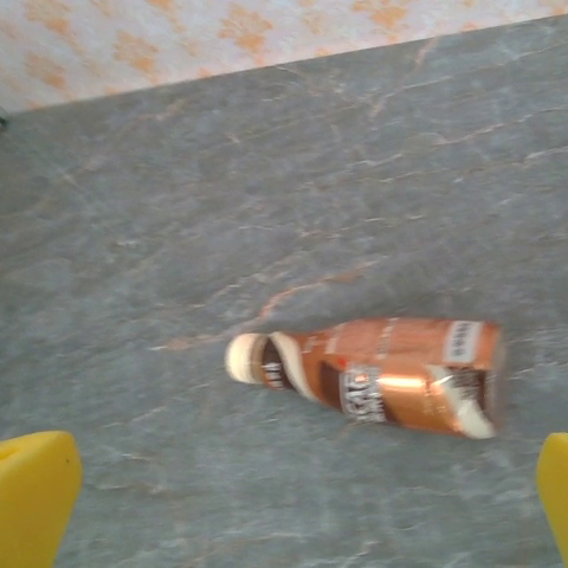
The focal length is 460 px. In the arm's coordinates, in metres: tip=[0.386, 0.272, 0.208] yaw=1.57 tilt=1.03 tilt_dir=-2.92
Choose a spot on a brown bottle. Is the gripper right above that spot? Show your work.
Brown bottle: pixel (379, 374)
Spot straight below the gripper: (429, 515)
Error right in the image ≈ -0.009 m
Error up in the image ≈ 0.060 m
Image right, in the arm's axes = (cos(yaw), sin(yaw)) = (cos(1.57), sin(1.57)) = (0.001, 1.000)
Image up, in the arm's axes = (-sin(yaw), cos(yaw)) = (-1.000, 0.001)
Move = error right · image right + error up · image up = -0.009 · (0.001, 1.000) + 0.060 · (-1.000, 0.001) = (-0.060, -0.009) m
Goal = tip + move = (0.386, 0.272) + (-0.060, -0.009) = (0.326, 0.263) m
Length of the move = √((-0.060)² + (-0.009)²) = 0.061 m
Lined up (within 0.02 m)? 0.061 ≥ 0.02, so no
